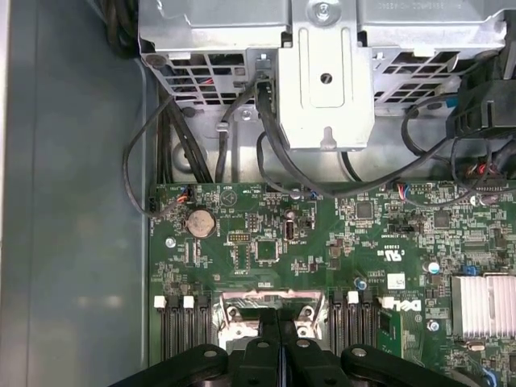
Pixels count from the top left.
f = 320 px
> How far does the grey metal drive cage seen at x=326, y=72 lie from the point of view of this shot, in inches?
Roughly 6 inches.
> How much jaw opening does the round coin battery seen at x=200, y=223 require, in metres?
I'd estimate 0.02 metres.
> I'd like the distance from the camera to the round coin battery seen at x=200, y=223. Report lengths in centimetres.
It's roughly 24 centimetres from the lens.
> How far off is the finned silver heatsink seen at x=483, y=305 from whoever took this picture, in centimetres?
23 centimetres, roughly.
